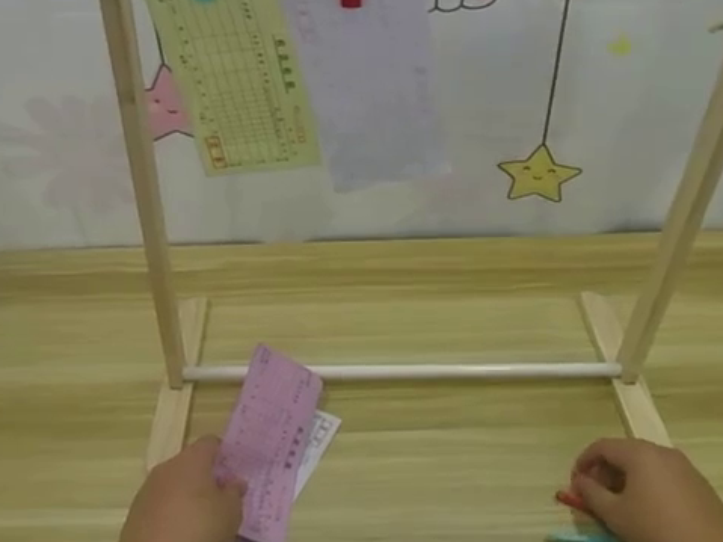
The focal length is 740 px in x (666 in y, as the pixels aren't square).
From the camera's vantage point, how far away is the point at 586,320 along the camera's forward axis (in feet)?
2.566

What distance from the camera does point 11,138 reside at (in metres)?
0.773

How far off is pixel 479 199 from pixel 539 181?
7.2cm

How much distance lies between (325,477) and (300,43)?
1.367ft

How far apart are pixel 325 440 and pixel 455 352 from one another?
159 mm

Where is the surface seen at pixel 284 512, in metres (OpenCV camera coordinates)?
(-0.064, 0.214, 0.640)

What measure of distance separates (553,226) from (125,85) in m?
0.568

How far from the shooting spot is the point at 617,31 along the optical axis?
0.696 metres

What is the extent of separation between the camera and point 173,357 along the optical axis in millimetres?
680

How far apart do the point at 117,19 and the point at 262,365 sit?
0.360 metres

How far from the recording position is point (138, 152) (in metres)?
0.494

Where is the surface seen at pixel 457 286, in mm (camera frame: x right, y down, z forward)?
(105, 17, 832)

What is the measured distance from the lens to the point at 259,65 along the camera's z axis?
0.457 meters

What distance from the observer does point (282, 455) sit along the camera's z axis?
2.174 feet

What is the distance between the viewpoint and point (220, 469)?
24.17 inches

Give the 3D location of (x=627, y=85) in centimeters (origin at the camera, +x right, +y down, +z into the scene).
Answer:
(26.9, -20.8, 73.7)

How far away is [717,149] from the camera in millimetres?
496

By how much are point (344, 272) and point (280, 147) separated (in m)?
0.360
